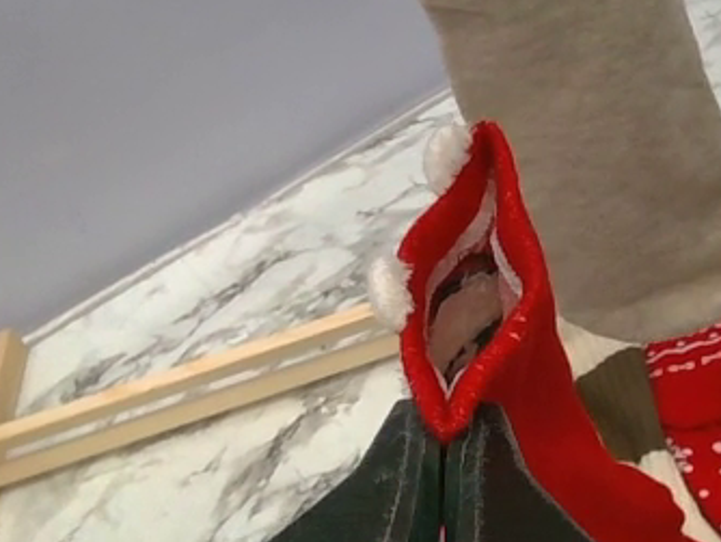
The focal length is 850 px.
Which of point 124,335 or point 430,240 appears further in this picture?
point 124,335

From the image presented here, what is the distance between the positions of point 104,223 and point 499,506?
64.6cm

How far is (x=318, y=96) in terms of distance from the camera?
0.748 meters

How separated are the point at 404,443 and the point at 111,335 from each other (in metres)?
0.584

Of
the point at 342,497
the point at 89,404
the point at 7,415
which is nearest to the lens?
the point at 342,497

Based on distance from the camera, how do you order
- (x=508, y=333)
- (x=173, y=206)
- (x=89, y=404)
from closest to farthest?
(x=508, y=333), (x=89, y=404), (x=173, y=206)

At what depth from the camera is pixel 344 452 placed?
0.510 metres

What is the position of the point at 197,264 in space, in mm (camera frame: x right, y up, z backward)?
(-128, 4, -707)

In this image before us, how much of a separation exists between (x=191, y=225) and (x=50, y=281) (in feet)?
0.380

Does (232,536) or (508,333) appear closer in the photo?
(508,333)

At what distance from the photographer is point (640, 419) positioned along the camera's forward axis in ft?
1.278

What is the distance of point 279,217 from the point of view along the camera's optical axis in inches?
28.52

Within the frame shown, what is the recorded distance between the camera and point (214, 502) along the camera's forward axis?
513mm

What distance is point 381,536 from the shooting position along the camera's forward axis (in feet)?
0.279

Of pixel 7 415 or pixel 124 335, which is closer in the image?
pixel 7 415

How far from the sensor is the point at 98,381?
63.2 cm

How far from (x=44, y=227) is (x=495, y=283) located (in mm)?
575

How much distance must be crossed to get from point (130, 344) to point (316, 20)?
29.8 cm

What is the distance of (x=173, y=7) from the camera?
0.652m

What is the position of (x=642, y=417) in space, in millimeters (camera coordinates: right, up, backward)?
(135, -71, -390)

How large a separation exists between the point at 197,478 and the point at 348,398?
10.3 cm

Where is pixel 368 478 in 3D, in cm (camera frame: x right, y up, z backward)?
(0.1, -2.5, -10.3)

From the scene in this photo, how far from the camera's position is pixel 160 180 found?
707mm
